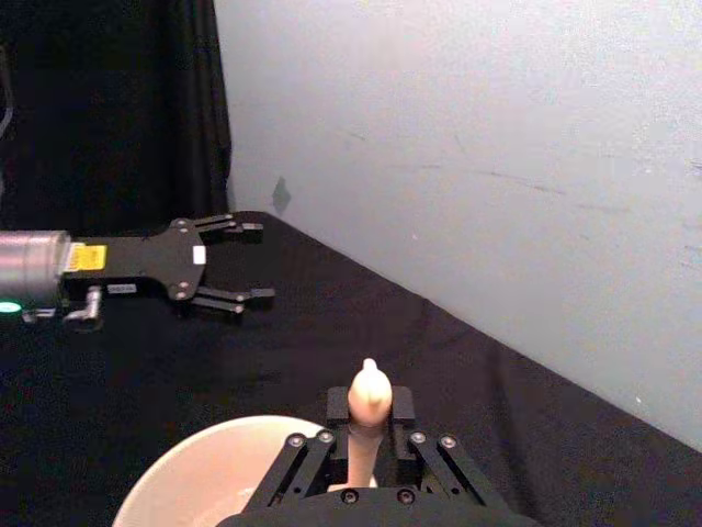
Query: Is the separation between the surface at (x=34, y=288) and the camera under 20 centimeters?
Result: No.
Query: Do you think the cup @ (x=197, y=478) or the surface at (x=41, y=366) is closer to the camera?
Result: The cup @ (x=197, y=478).
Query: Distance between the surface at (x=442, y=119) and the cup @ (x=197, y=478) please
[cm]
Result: About 41.3 centimeters.
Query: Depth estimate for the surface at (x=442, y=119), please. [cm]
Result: About 47.8 centimeters.
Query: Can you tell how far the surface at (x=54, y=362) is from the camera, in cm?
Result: About 41.4 centimeters.
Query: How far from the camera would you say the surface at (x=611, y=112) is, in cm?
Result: About 34.7 centimeters.
